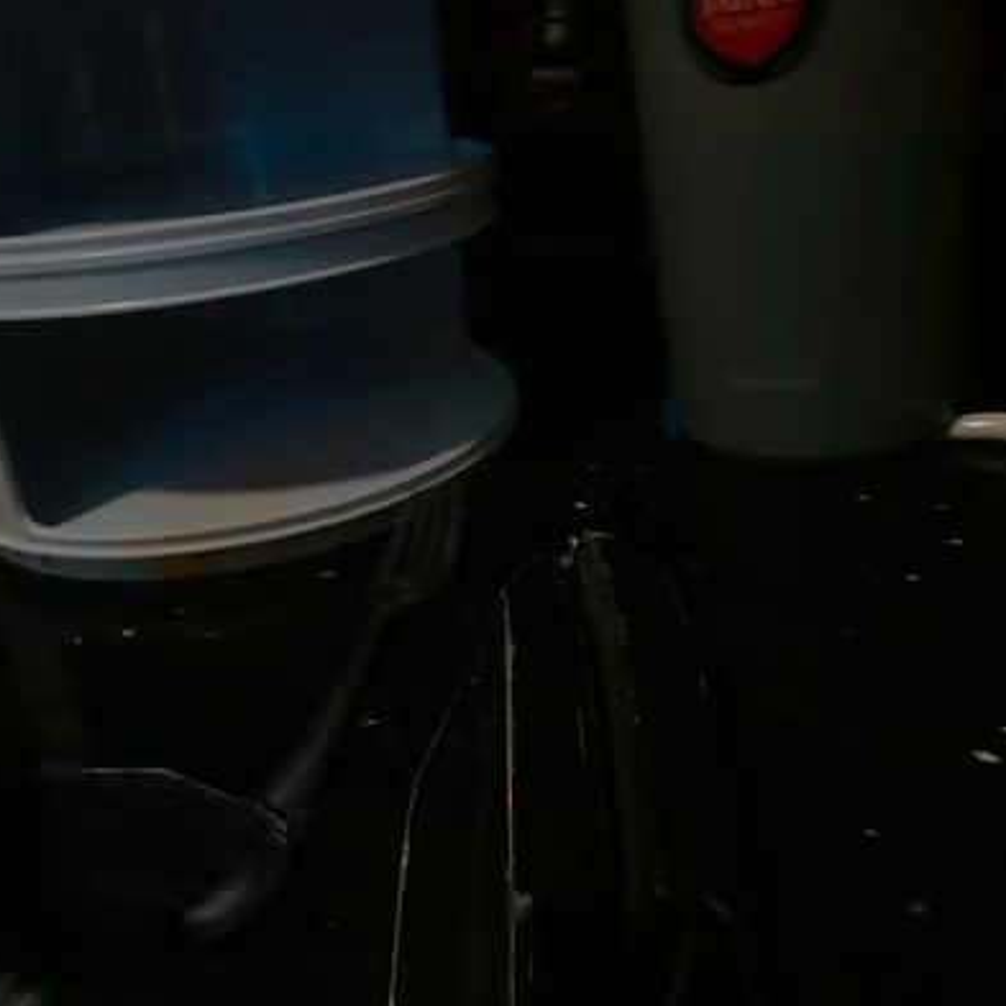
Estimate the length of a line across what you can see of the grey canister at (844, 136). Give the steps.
Actual span ~ 10.8 cm
Opposite edges: (645, 146), (972, 131)
Span in the image = sqrt((972 - 645)**2 + (146 - 131)**2) = 327 px
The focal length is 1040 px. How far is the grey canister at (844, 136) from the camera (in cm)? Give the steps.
Depth = focal length * actual span / span in the image = 1040 * 10.8 / 327 = 34.3 cm
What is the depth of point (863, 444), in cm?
37.1
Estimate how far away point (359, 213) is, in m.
0.326
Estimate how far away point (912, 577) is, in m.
0.308
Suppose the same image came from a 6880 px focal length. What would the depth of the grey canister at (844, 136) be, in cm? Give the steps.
Depth = focal length * actual span / span in the image = 6880 * 10.8 / 327 = 227.2 cm
